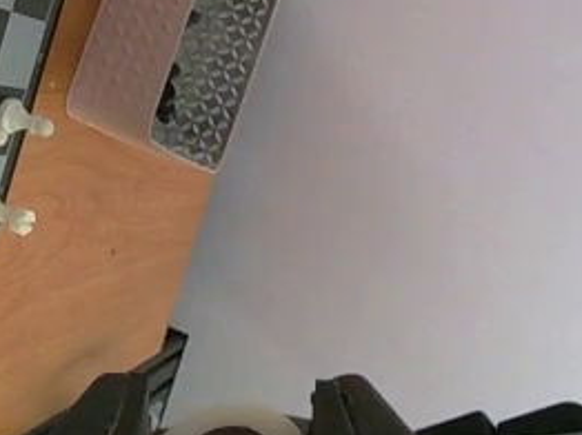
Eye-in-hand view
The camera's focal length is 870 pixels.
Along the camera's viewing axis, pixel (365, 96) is 32.9 inches out.
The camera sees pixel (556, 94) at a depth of 31.8 inches.
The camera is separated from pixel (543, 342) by 32.3 inches.
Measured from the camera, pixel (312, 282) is 33.8 inches away.
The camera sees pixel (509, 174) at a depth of 32.2 inches.
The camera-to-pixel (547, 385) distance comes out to 32.3 inches.
